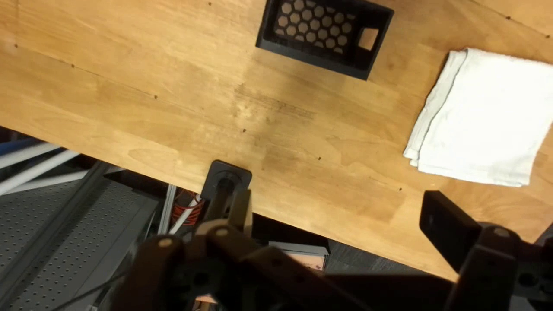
What's the as-the-crow-flies distance from the surface at (79, 80) to the surface at (237, 279)? Reply in plain English.

They're about 53.8 cm apart.

So which is further, the surface at (237, 279) or the surface at (202, 68)? Reply in plain English.

The surface at (202, 68).

I need to know if the surface at (243, 45) is closer than 30 cm to the camera.

Nope

